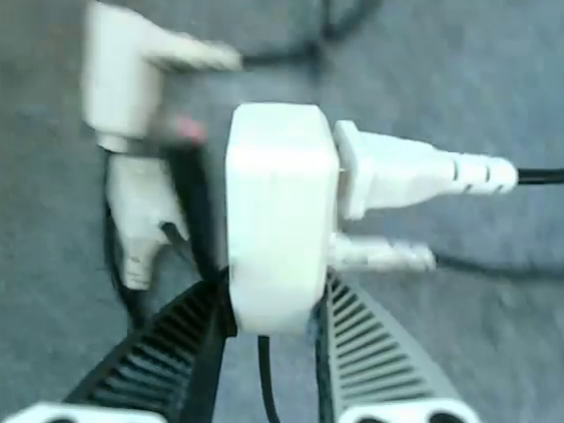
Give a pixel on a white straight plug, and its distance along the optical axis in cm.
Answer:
(412, 171), 12.7 cm

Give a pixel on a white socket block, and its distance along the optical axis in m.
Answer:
(276, 212), 0.104 m

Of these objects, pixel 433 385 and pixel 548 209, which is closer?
pixel 433 385

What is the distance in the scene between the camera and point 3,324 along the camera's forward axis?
243mm

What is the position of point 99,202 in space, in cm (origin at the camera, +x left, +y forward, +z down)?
(9.1, 22.4, -0.4)

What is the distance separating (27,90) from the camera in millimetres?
227

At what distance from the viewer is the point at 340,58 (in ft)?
0.63

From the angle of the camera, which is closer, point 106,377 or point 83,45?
point 106,377

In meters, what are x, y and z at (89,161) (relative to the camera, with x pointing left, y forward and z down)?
(0.096, 0.224, -0.025)

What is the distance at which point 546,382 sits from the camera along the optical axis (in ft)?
0.61

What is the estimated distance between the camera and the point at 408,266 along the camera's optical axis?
0.632 feet

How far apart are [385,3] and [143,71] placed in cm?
10.4

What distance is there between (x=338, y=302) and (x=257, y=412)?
128 millimetres

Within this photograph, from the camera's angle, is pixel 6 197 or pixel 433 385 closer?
pixel 433 385

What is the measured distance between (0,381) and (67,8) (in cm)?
20.1

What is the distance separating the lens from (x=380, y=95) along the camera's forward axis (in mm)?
191

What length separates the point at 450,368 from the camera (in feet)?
0.64

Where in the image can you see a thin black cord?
(269, 398)

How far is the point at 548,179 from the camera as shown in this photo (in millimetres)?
179

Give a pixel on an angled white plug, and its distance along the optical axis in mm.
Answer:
(126, 71), 188 mm

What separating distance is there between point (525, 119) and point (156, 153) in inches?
6.17
